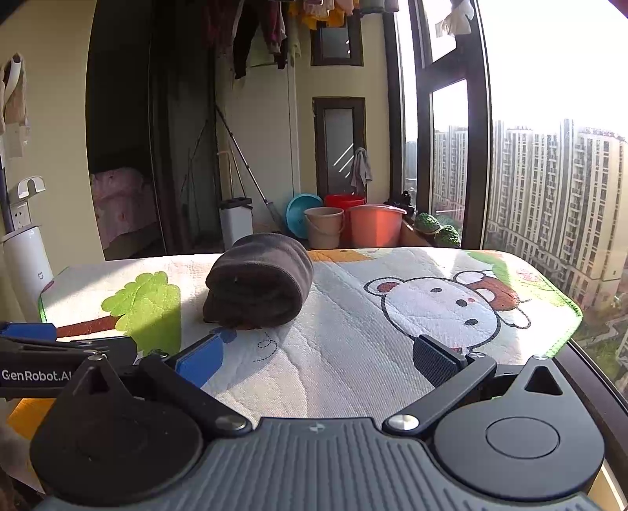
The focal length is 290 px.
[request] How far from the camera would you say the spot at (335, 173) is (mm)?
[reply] 2367 millimeters
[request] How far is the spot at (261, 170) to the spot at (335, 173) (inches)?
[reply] 24.1 inches
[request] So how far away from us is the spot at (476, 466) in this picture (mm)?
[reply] 39 millimeters
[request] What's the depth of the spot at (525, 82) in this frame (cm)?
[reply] 68.6 centimeters
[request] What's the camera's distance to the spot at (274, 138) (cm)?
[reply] 219.7 centimeters
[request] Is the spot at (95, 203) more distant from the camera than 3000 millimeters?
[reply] no
